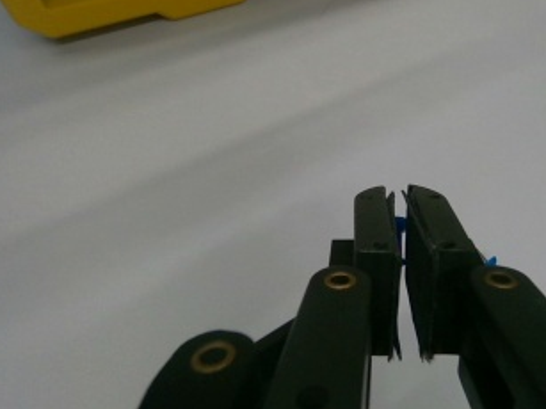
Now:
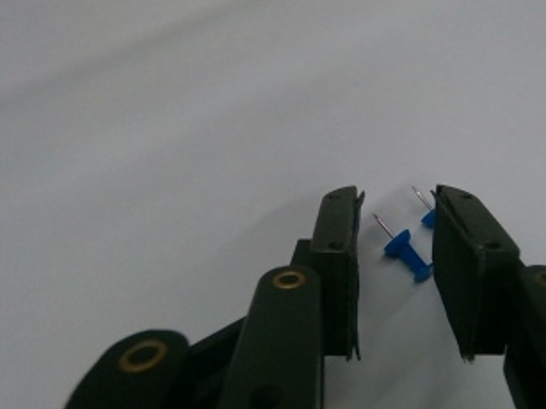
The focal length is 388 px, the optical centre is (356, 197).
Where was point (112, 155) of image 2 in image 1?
[257, 211]
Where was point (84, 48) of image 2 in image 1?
[226, 132]
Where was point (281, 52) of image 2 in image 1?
[368, 140]
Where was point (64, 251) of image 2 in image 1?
[233, 279]
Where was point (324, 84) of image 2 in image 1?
[400, 165]
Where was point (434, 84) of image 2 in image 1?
[478, 168]
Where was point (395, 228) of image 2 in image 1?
hidden
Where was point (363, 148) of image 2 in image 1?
hidden
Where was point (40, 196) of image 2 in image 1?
[210, 239]
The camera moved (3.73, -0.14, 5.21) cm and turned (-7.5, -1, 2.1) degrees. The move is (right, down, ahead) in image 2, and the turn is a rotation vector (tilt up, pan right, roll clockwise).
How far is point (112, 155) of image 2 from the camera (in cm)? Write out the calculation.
Same point in image 1: (257, 211)
Lens distortion: small
Without the rotation = (257, 211) rotated by (7.5, 1, -2.1) degrees = (264, 164)
Disparity in x = 264 - 112 = 152 px
Pixels from centre = 264 - 356 = -92 px
Depth = (focal length * move right - pixels from centre * move ahead) / disparity = (388 * 3.73 - (-92) * 5.21) / 152 = (1447.24 - (-479.32)) / 152 = 1926.56 / 152 = 12.7 cm
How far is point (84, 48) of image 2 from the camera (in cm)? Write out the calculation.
Same point in image 1: (226, 132)
Lens distortion: small
Without the rotation = (226, 132) rotated by (7.5, 1, -2.1) degrees = (226, 84)
Disparity in x = 226 - 84 = 142 px
Pixels from centre = 226 - 356 = -130 px
Depth = (focal length * move right - pixels from centre * move ahead) / disparity = (388 * 3.73 - (-130) * 5.21) / 142 = (1447.24 - (-677.3)) / 142 = 2124.54 / 142 = 15.0 cm
